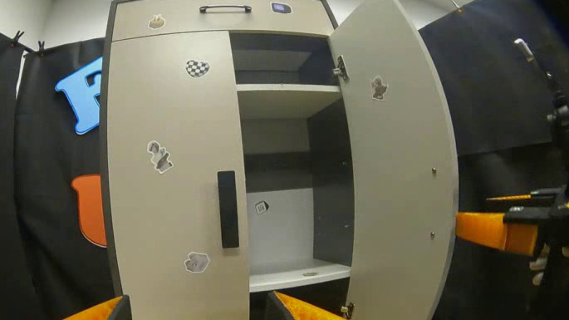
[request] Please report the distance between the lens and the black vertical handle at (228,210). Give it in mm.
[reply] 464 mm
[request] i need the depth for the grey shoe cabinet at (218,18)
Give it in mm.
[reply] 519 mm
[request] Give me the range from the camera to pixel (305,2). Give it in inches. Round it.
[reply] 23 in
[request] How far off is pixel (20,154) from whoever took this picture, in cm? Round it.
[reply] 63 cm
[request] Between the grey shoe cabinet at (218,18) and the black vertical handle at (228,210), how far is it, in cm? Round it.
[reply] 48 cm
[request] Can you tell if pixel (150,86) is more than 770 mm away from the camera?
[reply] No
